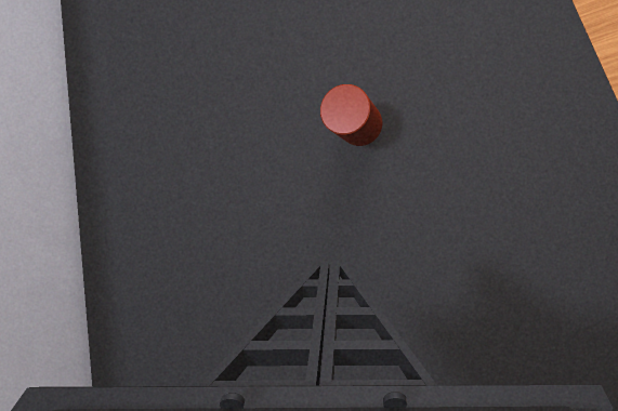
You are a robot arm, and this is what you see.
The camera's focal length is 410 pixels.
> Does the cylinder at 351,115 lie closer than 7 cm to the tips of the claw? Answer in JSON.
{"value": false}
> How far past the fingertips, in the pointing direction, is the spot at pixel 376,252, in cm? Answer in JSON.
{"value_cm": 10.6}
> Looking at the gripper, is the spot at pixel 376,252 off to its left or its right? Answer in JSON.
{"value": "right"}
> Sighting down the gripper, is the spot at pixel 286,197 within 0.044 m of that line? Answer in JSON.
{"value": false}
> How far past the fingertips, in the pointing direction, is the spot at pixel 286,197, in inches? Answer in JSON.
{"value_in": 5.5}
